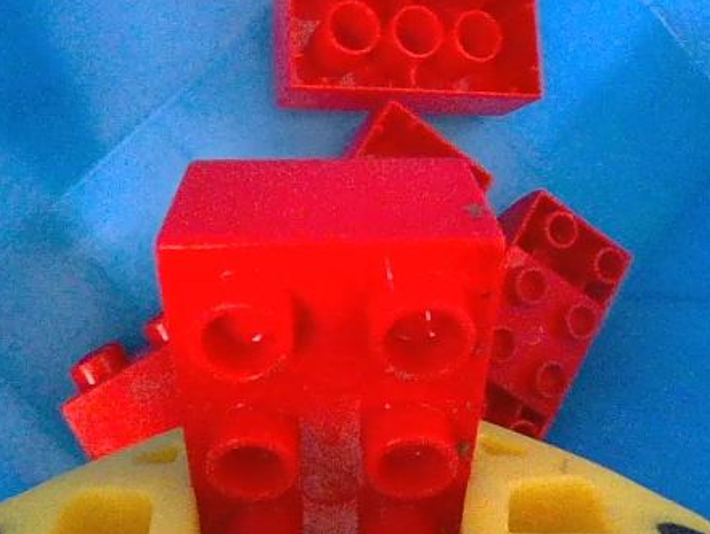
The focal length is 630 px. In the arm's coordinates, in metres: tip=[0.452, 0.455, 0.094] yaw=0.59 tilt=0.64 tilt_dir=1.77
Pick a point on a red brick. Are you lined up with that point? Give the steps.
Red brick: at (333, 362)
Going straight down, the gripper lands at: (325, 455)
Gap right in the picture ≈ -0.008 m
Gap up in the picture ≈ 0.016 m
Picture right, in the arm's axes = (cos(yaw), sin(yaw)) = (cos(0.59), sin(0.59)) = (0.831, 0.556)
Picture up, in the arm's axes = (-sin(yaw), cos(yaw)) = (-0.556, 0.831)
Move = gap right × picture right + gap up × picture up = -0.008 × (0.831, 0.556) + 0.016 × (-0.556, 0.831) = (-0.016, 0.009) m
Target = tip + move = (0.452, 0.455) + (-0.016, 0.009) = (0.436, 0.464) m
Distance to move = √((-0.016)² + 0.009²) = 0.018 m
Lined up (within 0.02 m)? 0.018 < 0.02, so yes
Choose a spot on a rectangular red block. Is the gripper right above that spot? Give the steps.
Rectangular red block: at (407, 37)
Going straight down, the gripper lands at: (325, 455)
Gap right in the picture ≈ 0.036 m
Gap up in the picture ≈ 0.088 m
Picture right, in the arm's axes = (cos(yaw), sin(yaw)) = (cos(0.59), sin(0.59)) = (0.831, 0.556)
Picture up, in the arm's axes = (-sin(yaw), cos(yaw)) = (-0.556, 0.831)
Move = gap right × picture right + gap up × picture up = 0.036 × (0.831, 0.556) + 0.088 × (-0.556, 0.831) = (-0.019, 0.093) m
Target = tip + move = (0.452, 0.455) + (-0.019, 0.093) = (0.433, 0.548) m
Distance to move = √((-0.019)² + 0.093²) = 0.095 m
Lined up (within 0.02 m)? 0.095 ≥ 0.02, so no
